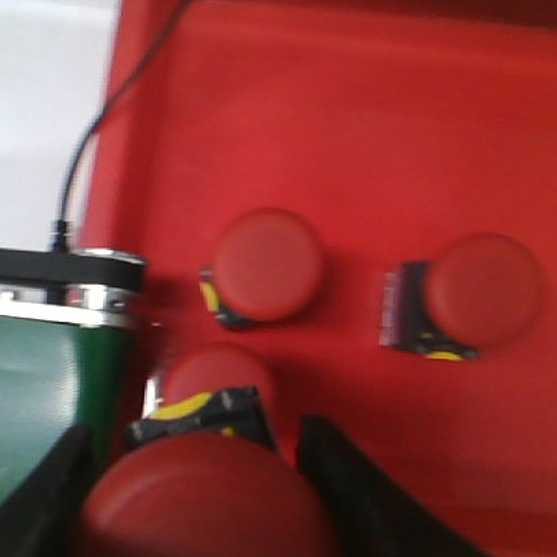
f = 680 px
Width-wise, the red button at (486, 285) comes in at 4 cm.
Looking at the red button at (486, 285) and the red tray, the camera sits closer to the red button.
Between the red tray at (414, 113) and the red button at (486, 285), the distance is 12 cm.
